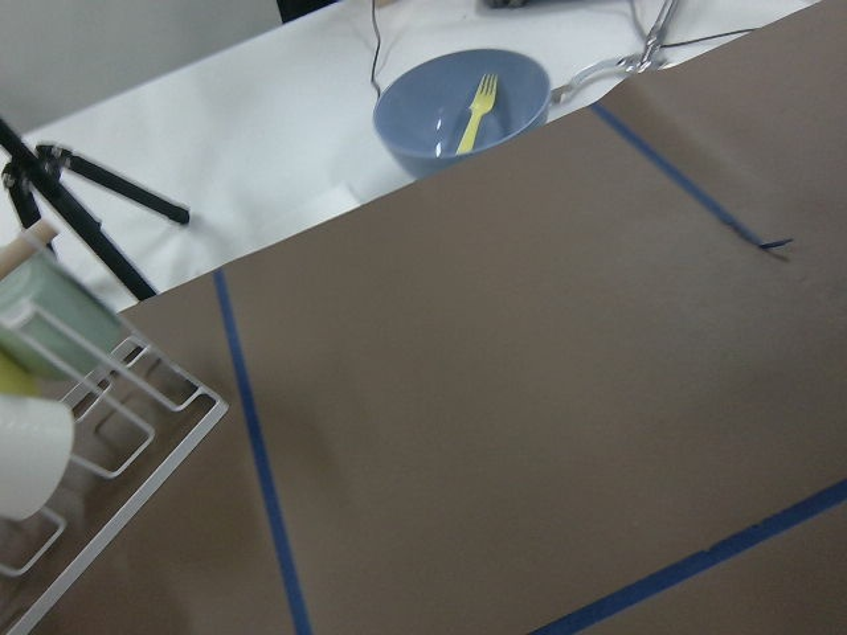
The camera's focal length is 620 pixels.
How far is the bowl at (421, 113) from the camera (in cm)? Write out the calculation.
True size ≈ 18.9 cm
Edges: (382, 139), (541, 67)
Size in the image = √((541 - 382)² + (139 - 67)²) = 175 px
Depth = focal length × true size / size in the image = 620 × 18.9 / 175 = 67.0 cm
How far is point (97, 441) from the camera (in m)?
0.488
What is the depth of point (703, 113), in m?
0.548
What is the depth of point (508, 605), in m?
0.352
